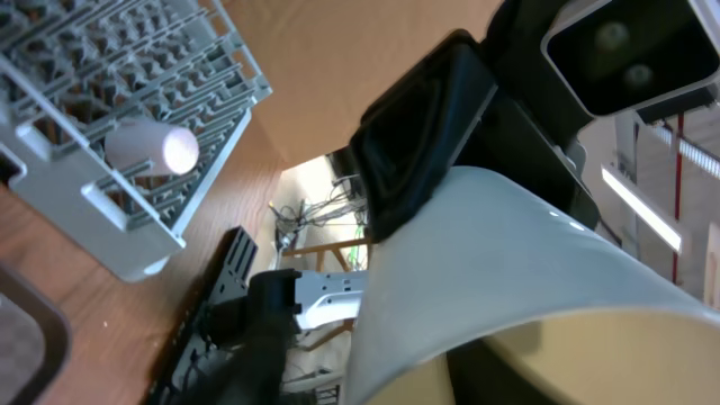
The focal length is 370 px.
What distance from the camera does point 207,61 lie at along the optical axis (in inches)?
28.30

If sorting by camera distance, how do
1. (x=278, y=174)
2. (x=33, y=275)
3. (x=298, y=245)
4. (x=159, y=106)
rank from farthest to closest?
1. (x=298, y=245)
2. (x=278, y=174)
3. (x=159, y=106)
4. (x=33, y=275)

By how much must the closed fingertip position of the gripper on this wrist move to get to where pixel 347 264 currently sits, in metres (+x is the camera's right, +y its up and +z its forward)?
(-0.107, -0.400, 2.470)

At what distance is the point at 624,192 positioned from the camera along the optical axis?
3.635 metres

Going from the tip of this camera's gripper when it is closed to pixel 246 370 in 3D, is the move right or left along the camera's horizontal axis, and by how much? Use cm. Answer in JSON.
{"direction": "left", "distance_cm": 2.0}

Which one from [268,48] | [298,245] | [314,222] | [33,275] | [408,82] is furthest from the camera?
[314,222]

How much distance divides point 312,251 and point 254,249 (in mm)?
1861

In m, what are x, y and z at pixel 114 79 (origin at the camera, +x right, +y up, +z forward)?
(-0.341, 0.170, 0.496)

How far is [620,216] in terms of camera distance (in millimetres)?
4159

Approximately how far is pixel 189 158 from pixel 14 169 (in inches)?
6.40

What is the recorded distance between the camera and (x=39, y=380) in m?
0.324

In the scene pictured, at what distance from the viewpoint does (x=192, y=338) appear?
48.1cm

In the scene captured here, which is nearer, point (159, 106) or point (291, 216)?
point (159, 106)

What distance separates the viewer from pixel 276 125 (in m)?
0.928

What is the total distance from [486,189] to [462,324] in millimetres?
56

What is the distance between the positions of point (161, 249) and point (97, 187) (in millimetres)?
91

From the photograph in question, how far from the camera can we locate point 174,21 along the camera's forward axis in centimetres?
67.1

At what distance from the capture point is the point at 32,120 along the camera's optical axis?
0.323 meters

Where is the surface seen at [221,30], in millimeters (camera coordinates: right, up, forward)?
(-285, 346, 730)

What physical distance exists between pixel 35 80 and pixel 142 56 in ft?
0.633

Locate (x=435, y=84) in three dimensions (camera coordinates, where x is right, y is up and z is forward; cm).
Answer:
(2.6, 4.1, 12.7)

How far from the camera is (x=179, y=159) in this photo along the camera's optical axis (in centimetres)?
44.4

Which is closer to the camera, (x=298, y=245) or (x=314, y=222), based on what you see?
(x=298, y=245)

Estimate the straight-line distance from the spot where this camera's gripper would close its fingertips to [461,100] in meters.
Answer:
0.082

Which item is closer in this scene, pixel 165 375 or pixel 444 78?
pixel 444 78

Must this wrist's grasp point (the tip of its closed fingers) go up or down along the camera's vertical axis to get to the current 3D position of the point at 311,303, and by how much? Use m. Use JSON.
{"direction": "down", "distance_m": 0.091}

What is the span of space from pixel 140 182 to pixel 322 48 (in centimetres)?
49.6
